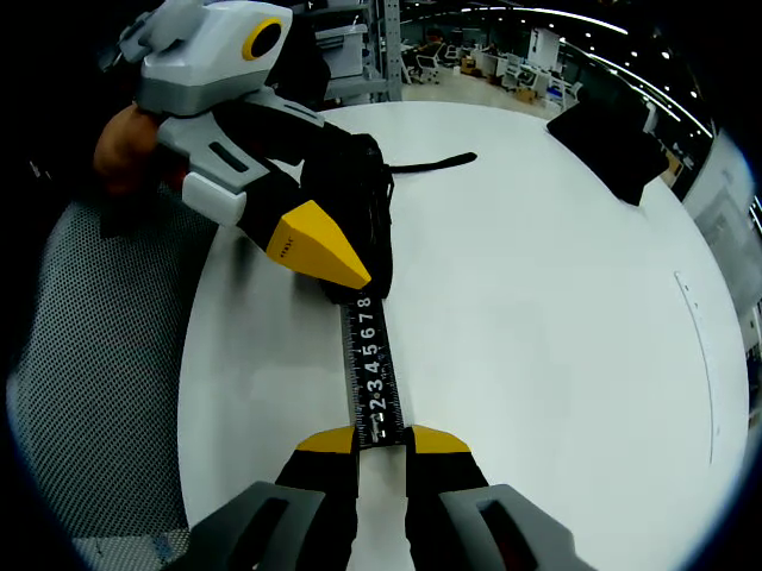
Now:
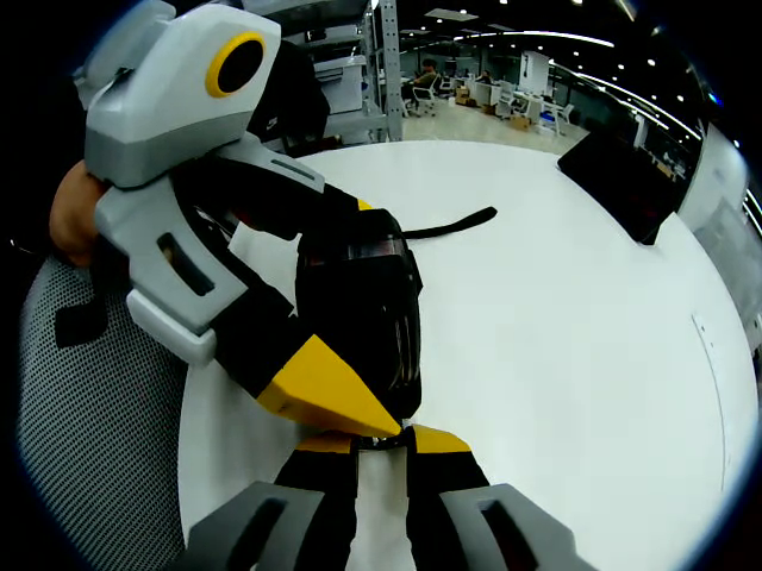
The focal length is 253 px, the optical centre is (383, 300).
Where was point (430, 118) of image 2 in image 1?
[433, 85]
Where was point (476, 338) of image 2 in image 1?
[450, 248]
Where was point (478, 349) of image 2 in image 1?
[450, 255]
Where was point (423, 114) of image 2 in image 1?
[426, 81]
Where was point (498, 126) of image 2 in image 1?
[503, 97]
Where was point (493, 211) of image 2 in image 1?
[474, 155]
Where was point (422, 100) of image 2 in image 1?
[425, 68]
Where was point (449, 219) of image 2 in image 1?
[432, 159]
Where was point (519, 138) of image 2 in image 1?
[524, 110]
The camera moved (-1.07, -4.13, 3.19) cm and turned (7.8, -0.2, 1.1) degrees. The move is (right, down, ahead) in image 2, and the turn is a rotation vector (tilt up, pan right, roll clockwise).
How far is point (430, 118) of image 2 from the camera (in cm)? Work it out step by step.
Same point in image 1: (433, 85)
Lens distortion: too large to triangulate
Depth by eye ≈ 284.0 cm
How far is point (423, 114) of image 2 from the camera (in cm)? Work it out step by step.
Same point in image 1: (426, 81)
Lens distortion: too large to triangulate
Depth by eye ≈ 298.4 cm
